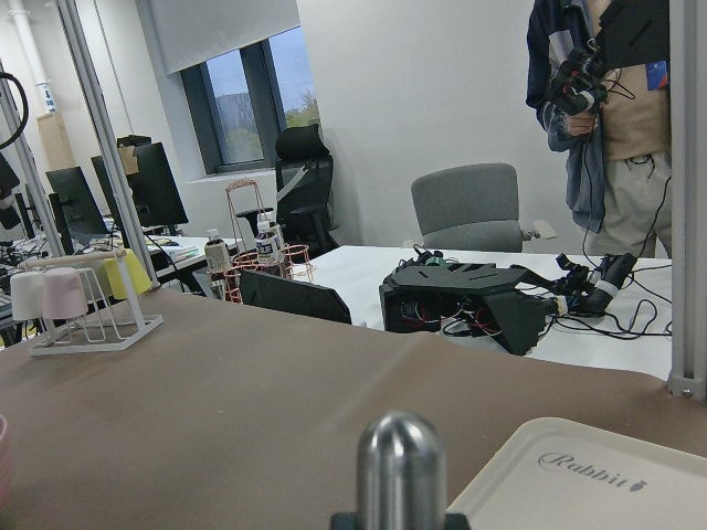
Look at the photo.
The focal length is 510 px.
Operator: Compare the depth of pixel [234, 283] and pixel [285, 476]; which is closer to the camera?
Robot: pixel [285, 476]
Operator: Distance of pixel [178, 433] relative to pixel [285, 476] in cm?
Robot: 19 cm
Operator: Pick the farther one: pixel [598, 420] or pixel [621, 21].
Robot: pixel [621, 21]
Operator: If you measured straight from pixel [234, 283] to pixel [598, 420] with a ruler, what would you get in cm?
Robot: 97 cm
Operator: i need the depth for pixel [178, 433]
Use cm.
Robot: 64 cm
